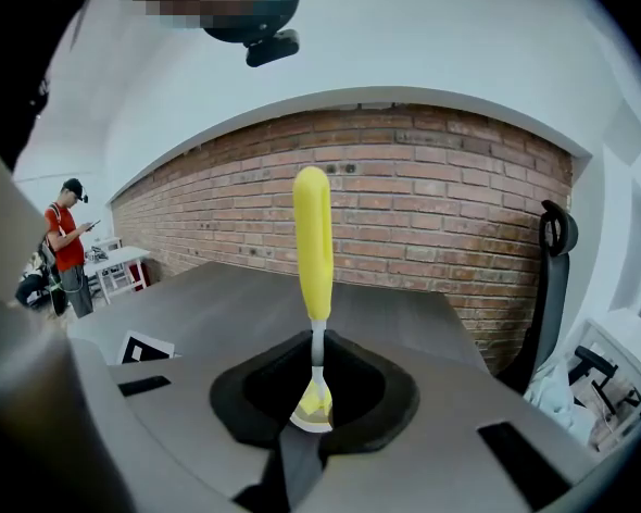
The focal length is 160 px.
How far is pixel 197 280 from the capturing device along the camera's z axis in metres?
0.644

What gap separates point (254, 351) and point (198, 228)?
2.956ft

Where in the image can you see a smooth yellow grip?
(313, 245)

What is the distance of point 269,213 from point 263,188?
0.115 metres

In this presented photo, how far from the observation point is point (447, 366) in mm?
264

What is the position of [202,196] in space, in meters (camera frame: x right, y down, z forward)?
(-0.681, -0.341, 0.795)

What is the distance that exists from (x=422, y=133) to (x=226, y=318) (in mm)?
871

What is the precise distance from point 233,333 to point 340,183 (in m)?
0.586

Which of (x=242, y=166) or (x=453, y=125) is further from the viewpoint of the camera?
(x=242, y=166)

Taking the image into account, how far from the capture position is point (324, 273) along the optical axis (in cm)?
9.3

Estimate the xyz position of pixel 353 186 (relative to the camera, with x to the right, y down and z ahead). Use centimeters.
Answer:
(11.9, -25.1, 55.1)

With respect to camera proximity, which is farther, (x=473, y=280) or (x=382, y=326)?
(x=473, y=280)

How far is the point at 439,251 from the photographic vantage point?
51.9cm

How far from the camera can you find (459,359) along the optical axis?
273mm

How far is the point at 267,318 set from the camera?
0.448m

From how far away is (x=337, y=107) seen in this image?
470mm

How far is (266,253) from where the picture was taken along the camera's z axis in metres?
0.750

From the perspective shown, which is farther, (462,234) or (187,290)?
(187,290)
